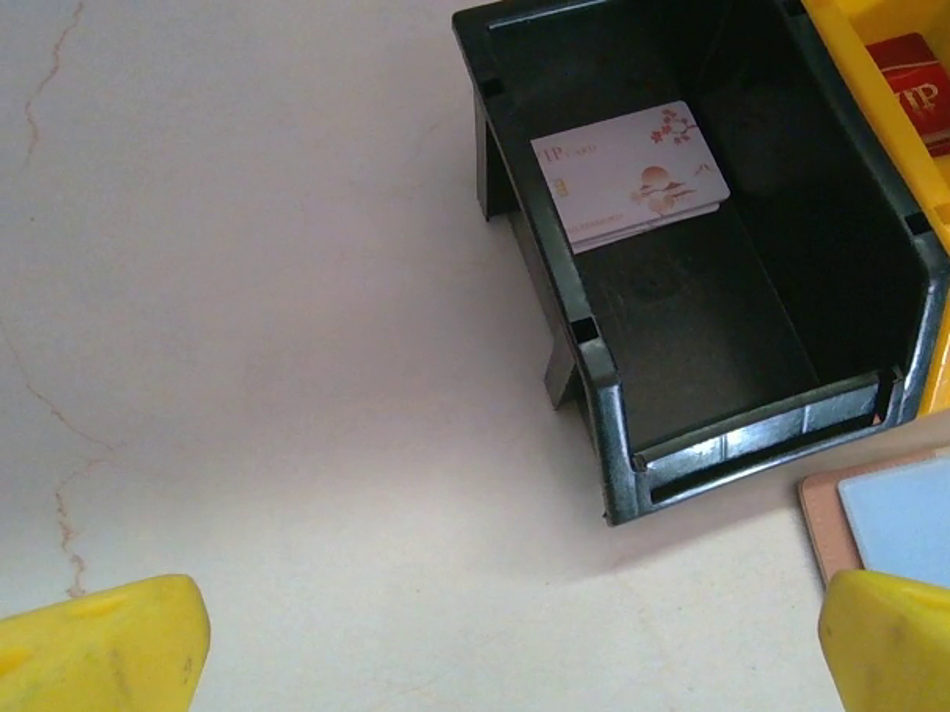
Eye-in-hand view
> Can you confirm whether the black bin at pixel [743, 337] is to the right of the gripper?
Yes
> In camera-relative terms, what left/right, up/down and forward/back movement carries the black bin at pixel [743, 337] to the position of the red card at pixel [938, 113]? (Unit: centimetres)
Right 10.0 cm / up 10.5 cm / forward 2.3 cm
